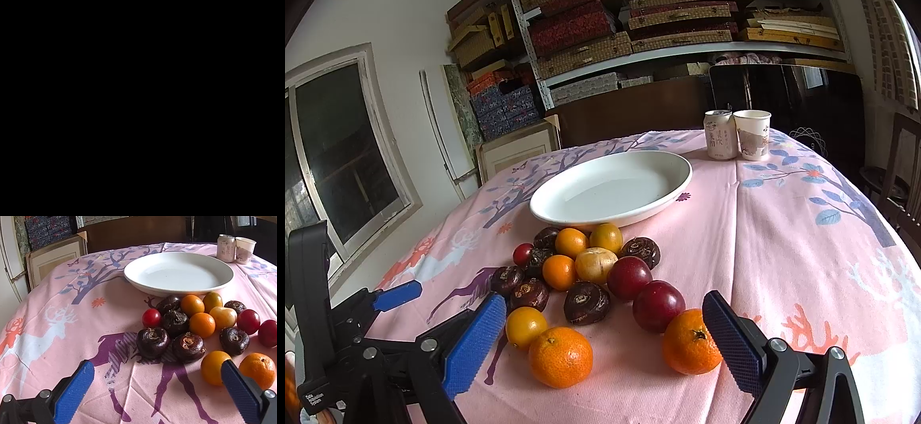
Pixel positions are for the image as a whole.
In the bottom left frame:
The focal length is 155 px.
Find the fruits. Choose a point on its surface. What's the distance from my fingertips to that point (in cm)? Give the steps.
Where the fingertips would meet: at (156, 359), depth: about 13.1 cm
Fruits: at (199, 326), depth: about 20.0 cm
Ahead = object depth - fingertip depth = 20.0 - 13.1 = 6.9 cm
Right of the fingertips: about 5.6 cm
Down from the fingertips: about -2.4 cm
Distance = sqrt(ahead^2 + right^2 + down^2) = sqrt(6.9^2 + 5.6^2 + (-2.4)^2) = 9.2 cm
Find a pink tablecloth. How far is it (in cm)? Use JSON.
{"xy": [59, 353], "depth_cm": 20.2}
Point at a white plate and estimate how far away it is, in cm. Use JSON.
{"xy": [178, 273], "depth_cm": 37.9}
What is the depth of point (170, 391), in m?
0.155
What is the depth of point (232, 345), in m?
0.178
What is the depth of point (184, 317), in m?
0.219
